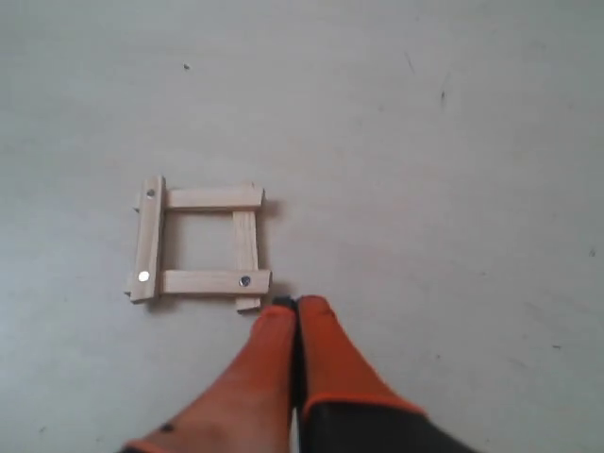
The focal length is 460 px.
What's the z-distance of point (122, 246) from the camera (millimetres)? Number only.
371

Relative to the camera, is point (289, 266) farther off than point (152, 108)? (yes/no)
no

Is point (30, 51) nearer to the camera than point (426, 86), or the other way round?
point (426, 86)

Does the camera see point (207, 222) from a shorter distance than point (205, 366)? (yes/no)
no

